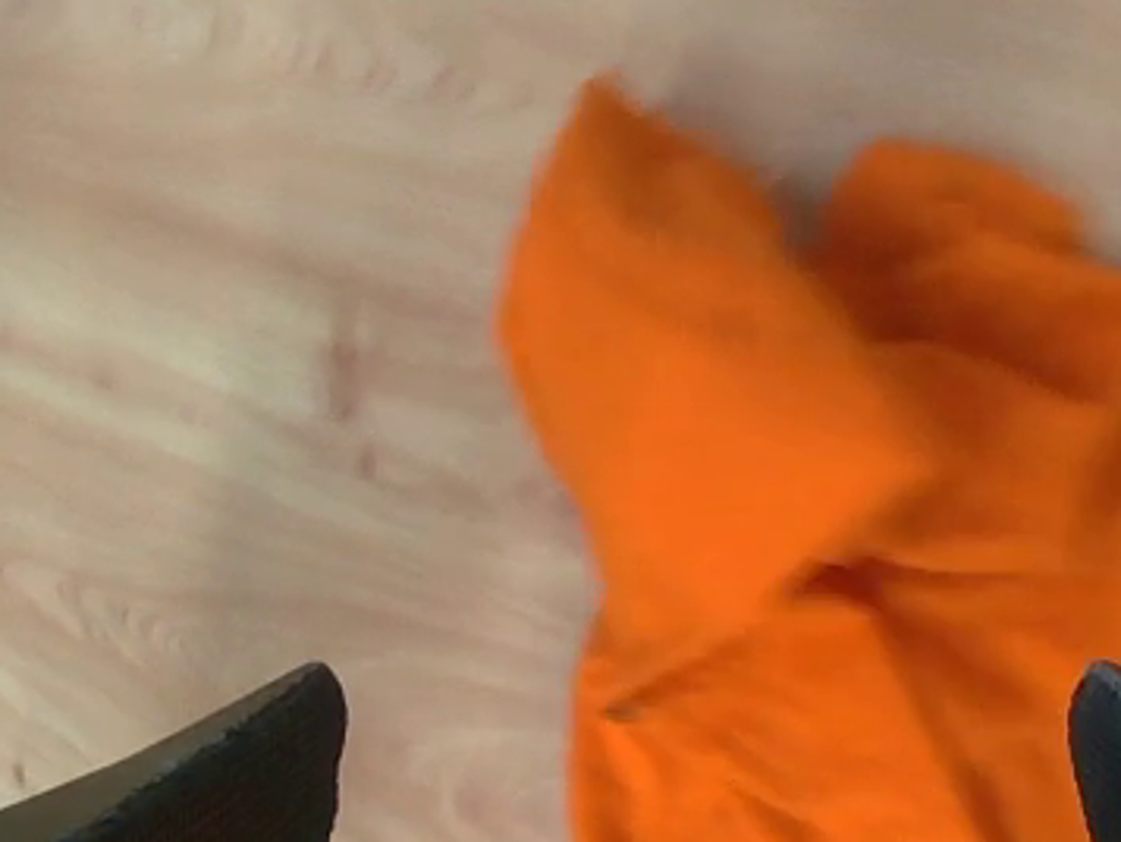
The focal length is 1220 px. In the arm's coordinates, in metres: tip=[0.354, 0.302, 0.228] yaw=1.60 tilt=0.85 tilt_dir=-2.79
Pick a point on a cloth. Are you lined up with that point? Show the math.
Cloth: at (902, 469)
Where the gripper would land if lowered straight down: (939, 564)
Gap right in the image ≈ 0.000 m
Gap up in the image ≈ 0.024 m
Image right, in the arm's axes = (cos(yaw), sin(yaw)) = (cos(1.60), sin(1.60)) = (-0.029, 1.000)
Image up, in the arm's axes = (-sin(yaw), cos(yaw)) = (-1.000, -0.029)
Move = gap right * image right + gap up * image up = 0.000 * (-0.029, 1.000) + 0.024 * (-1.000, -0.029) = (-0.024, -0.001) m
Target = tip + move = (0.354, 0.302) + (-0.024, -0.001) = (0.330, 0.301) m
Distance to move = sqrt((-0.024)^2 + (-0.001)^2) = 0.024 m
Lined up (within 0.02 m)? 0.024 >= 0.02, so no
